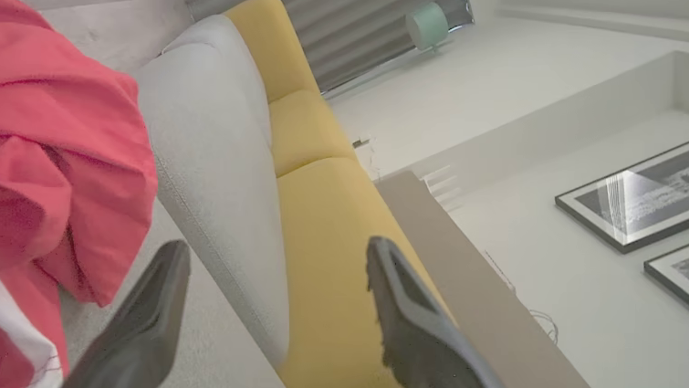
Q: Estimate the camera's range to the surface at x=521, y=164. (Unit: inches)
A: 91.0 inches
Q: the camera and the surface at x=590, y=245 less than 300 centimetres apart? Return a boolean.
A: true
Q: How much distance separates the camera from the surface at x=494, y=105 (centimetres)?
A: 244.1 centimetres
